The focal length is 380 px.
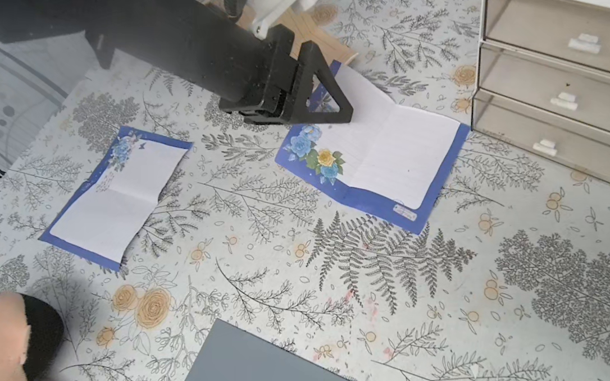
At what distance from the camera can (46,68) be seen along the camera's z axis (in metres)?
0.672

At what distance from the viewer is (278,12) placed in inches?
14.56

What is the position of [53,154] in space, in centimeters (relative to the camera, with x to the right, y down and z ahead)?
(-34.5, -4.2, 58.5)

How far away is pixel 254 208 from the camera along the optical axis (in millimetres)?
422

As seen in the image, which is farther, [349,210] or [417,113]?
[417,113]

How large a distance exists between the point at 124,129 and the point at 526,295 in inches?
20.63

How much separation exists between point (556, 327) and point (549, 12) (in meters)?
0.215

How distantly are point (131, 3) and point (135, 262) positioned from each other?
0.257 metres

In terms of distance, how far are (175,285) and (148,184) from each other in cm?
13.9

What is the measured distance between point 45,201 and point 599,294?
0.632 metres

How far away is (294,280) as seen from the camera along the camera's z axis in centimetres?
36.4

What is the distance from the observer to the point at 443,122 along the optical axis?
0.393 m

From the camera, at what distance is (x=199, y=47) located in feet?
1.061

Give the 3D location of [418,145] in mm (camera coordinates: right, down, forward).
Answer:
(120, -43, 390)

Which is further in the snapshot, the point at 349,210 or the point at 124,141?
the point at 124,141

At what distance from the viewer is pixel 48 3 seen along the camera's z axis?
0.830ft

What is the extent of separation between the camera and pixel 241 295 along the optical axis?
1.235 feet

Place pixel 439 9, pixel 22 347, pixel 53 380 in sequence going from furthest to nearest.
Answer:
pixel 439 9
pixel 53 380
pixel 22 347

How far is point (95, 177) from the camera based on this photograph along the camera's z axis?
0.528 meters

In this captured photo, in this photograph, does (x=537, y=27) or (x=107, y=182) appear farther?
(x=107, y=182)

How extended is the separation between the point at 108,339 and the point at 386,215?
309 mm

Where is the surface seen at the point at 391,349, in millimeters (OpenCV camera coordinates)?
(74, 126, 302)

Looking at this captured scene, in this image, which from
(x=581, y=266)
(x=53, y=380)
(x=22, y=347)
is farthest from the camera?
(x=53, y=380)
